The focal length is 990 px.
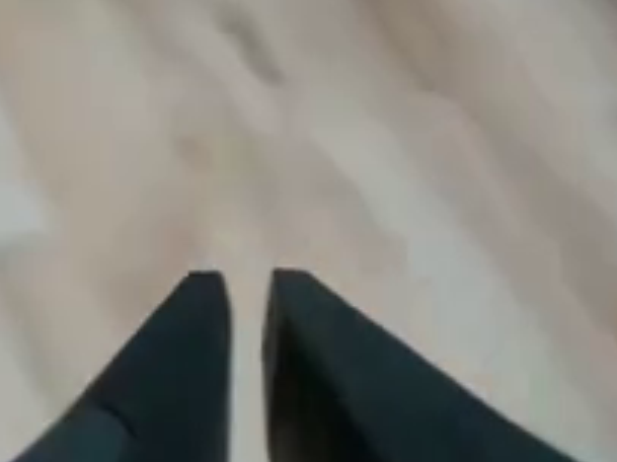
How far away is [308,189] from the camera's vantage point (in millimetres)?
313

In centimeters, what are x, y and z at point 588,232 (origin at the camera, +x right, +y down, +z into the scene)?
(8.7, 0.0, 33.2)

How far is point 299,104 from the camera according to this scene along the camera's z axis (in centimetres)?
32.9

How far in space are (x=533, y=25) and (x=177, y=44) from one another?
13.5 centimetres

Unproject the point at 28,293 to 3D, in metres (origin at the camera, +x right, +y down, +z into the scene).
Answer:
(-0.078, 0.018, 0.269)

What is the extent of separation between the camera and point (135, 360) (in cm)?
8.0

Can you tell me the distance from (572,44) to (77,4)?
0.595 ft

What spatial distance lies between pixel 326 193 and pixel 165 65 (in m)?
0.07

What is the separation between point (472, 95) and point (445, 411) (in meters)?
0.28

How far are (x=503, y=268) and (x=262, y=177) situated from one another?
0.256 feet

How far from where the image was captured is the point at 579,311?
316 millimetres

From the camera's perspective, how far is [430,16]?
366 mm

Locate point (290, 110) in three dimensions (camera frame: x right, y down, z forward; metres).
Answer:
(-0.007, -0.040, 0.327)

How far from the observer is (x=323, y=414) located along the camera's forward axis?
8.0cm

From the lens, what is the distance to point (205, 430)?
0.07 m

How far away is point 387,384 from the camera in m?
0.08

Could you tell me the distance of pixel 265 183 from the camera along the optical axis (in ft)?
1.01
